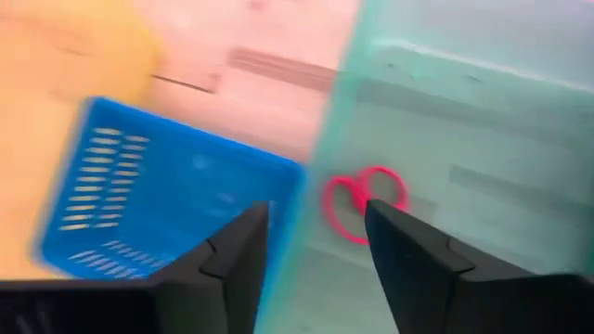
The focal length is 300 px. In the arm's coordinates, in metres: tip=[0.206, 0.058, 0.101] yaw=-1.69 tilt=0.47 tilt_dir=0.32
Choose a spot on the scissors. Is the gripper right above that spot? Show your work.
Scissors: pixel (357, 184)
Where the gripper would land: (342, 199)
Gap right in the image ≈ 0.011 m
Gap up in the image ≈ 0.011 m
Image right, in the arm's axes = (cos(yaw), sin(yaw)) = (cos(-1.69), sin(-1.69)) = (-0.119, -0.993)
Image up, in the arm's axes = (-sin(yaw), cos(yaw)) = (0.993, -0.119)
Move = gap right × image right + gap up × image up = 0.011 × (-0.119, -0.993) + 0.011 × (0.993, -0.119) = (0.010, -0.012) m
Target = tip + move = (0.206, 0.058) + (0.010, -0.012) = (0.216, 0.046) m
Distance to move = √(0.010² + (-0.012)²) = 0.016 m
Lined up (within 0.02 m)? 0.016 < 0.02, so yes
